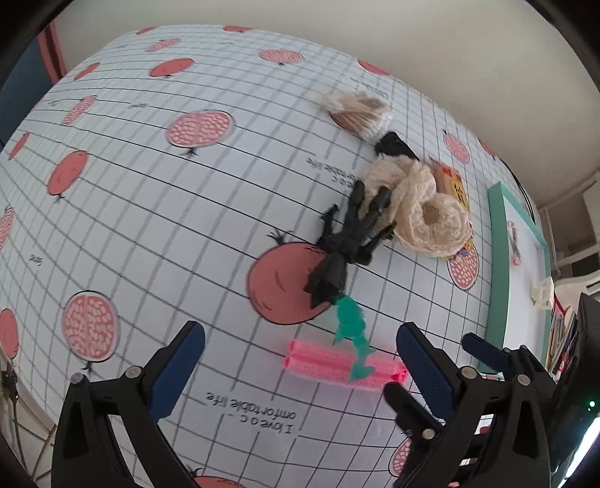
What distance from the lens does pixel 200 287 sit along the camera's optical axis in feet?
0.510

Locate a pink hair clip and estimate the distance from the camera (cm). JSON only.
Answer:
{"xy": [337, 364], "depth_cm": 14.2}

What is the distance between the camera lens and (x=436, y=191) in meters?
0.238

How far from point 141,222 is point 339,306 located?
0.549 ft

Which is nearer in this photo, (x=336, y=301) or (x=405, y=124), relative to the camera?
(x=336, y=301)

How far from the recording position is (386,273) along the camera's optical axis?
190mm

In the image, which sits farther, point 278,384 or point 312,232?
point 312,232

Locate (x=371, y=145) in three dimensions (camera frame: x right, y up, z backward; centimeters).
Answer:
(8.3, 12.9, -23.1)

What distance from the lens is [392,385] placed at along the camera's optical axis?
125 mm

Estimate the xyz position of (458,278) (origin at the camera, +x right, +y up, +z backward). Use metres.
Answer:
(0.175, -0.022, -0.210)

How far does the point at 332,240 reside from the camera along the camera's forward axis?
165 millimetres

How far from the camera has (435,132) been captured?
0.283 m

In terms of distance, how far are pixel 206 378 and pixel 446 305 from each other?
0.228 metres

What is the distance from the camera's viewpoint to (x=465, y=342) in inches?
6.48

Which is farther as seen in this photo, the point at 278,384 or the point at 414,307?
the point at 414,307

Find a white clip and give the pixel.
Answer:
(541, 295)

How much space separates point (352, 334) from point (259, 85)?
0.961 ft

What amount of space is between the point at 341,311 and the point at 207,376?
10.5 cm

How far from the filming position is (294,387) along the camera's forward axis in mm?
150
